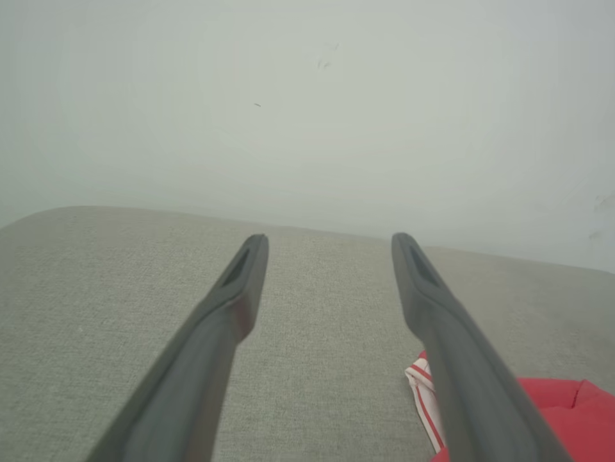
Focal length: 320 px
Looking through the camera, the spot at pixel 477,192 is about 65.6 cm away.
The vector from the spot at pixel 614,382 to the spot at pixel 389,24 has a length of 59.9 cm.
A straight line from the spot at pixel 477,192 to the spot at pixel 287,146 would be 42.2 cm long.
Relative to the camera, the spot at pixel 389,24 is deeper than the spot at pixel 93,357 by 27.0 cm.
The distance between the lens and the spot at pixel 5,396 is 21.9 cm.
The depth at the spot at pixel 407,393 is 25.4 cm.
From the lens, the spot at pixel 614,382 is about 28.5 cm away.
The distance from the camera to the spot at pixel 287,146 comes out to 61.7 cm.
